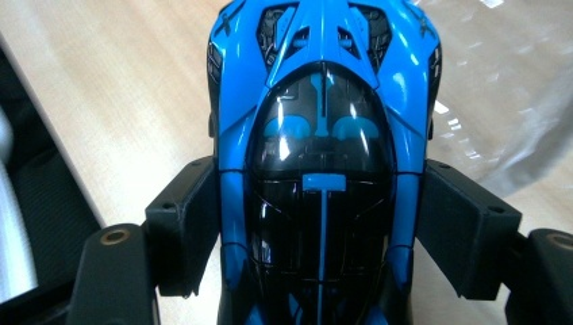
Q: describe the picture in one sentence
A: A blue and black toy car sits between two black gripper fingers over a light wood-look surface, with clear plastic off to the right.
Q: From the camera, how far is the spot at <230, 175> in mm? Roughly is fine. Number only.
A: 79
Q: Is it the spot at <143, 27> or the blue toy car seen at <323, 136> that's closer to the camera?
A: blue toy car seen at <323, 136>
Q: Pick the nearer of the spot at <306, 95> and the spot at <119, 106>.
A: spot at <306, 95>
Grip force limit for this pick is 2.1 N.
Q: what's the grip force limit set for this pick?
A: 2.1 N
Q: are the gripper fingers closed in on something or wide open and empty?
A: They're closed in on the sides of the object between them.
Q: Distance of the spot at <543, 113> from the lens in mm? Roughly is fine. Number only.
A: 154
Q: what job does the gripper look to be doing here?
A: It seems to be grasping a toy car on a table.
